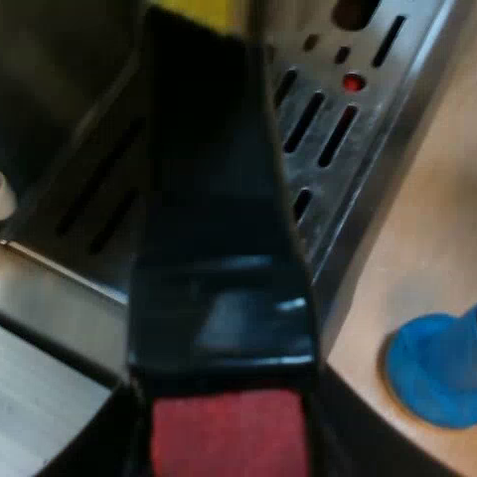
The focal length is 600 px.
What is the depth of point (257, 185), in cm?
9.5
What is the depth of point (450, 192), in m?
0.316
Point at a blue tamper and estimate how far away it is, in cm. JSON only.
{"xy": [448, 362], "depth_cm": 23.8}
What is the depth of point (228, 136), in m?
0.102
